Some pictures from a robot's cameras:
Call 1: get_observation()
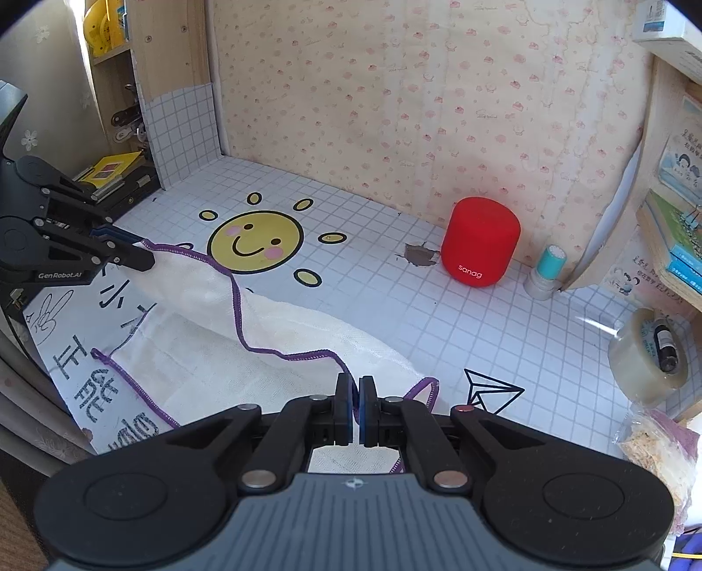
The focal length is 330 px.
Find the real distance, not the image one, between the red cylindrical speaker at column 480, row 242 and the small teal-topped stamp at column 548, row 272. 3.8 inches.
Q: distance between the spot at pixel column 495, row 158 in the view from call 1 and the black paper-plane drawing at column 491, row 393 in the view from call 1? 9.6 inches.
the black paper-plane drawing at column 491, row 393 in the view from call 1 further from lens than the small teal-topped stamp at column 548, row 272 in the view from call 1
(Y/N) N.
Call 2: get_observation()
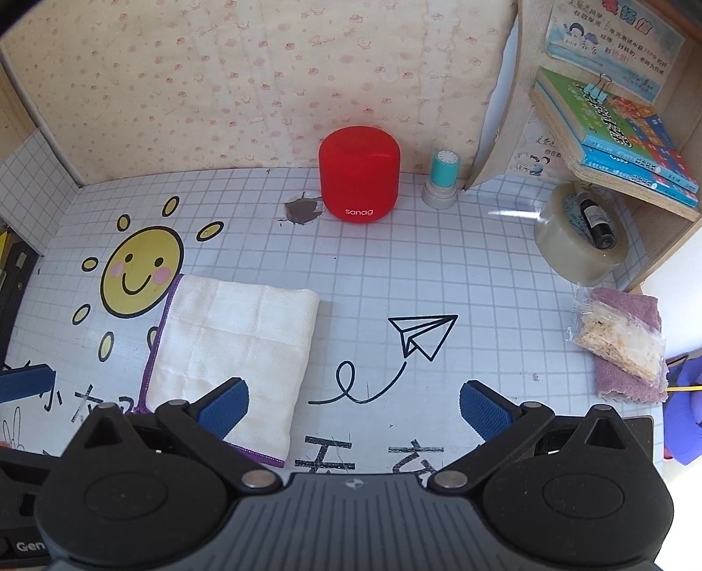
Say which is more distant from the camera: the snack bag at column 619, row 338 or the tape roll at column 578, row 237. The tape roll.
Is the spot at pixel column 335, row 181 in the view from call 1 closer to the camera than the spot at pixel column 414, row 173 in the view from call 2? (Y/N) N.
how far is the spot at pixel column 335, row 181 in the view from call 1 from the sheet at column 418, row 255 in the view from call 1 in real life 7.1 inches.
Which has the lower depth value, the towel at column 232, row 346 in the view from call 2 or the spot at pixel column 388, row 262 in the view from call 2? The towel at column 232, row 346 in the view from call 2.
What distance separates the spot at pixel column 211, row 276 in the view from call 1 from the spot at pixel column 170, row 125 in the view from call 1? 14.1 inches.
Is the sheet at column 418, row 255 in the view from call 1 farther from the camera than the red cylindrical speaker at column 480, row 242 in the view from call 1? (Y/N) Y.
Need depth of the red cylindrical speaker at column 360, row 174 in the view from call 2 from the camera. 10.5 inches.
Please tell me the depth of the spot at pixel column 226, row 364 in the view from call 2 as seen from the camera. 9.9 inches.
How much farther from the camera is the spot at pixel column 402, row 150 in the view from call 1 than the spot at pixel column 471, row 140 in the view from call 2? 2.4 inches.
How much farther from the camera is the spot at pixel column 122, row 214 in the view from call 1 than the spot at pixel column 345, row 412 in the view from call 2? 6.2 inches.
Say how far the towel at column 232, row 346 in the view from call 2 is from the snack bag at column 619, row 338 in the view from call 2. 13.7 inches.
